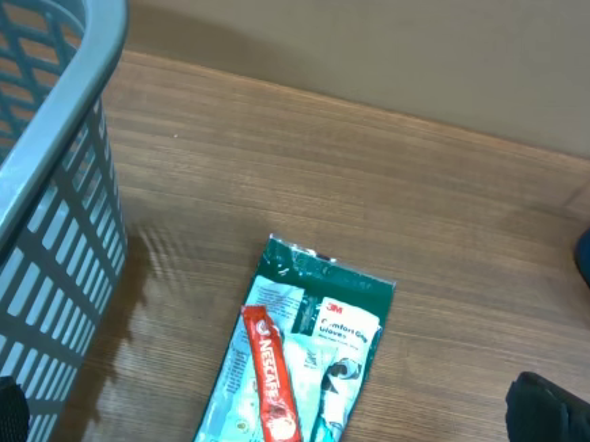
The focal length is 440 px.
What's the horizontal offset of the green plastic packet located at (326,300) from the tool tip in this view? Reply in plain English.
For the fingers to line up with the green plastic packet located at (326,300), the hand should shift 4.6 cm right.
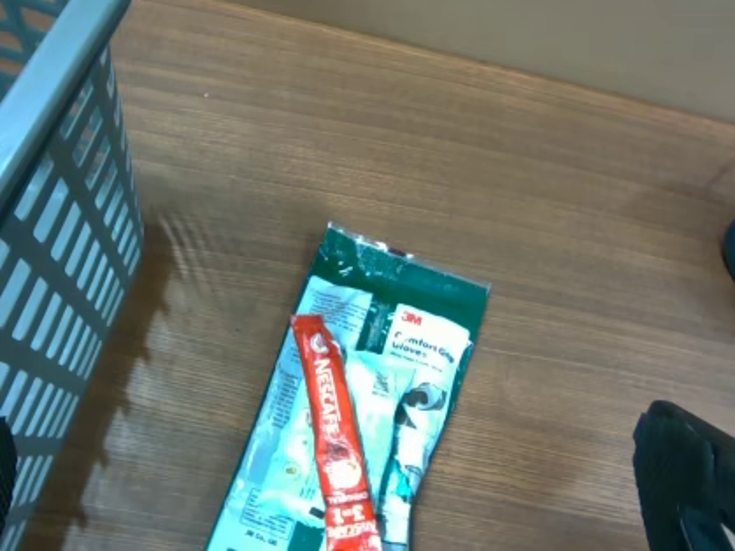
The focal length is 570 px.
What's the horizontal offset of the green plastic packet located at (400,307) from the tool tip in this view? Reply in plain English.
For the fingers to line up with the green plastic packet located at (400,307), the hand should shift 4.6 cm right.
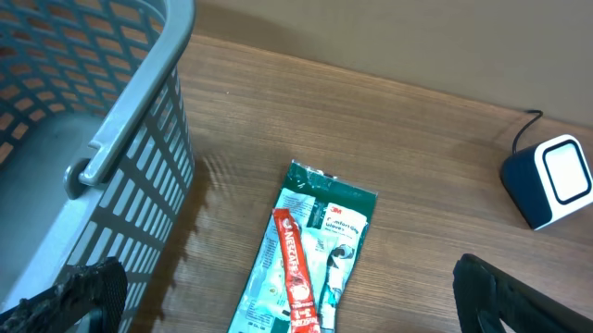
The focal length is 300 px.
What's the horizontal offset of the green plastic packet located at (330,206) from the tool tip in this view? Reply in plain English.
For the fingers to line up with the green plastic packet located at (330,206), the hand should shift 4.6 cm right.
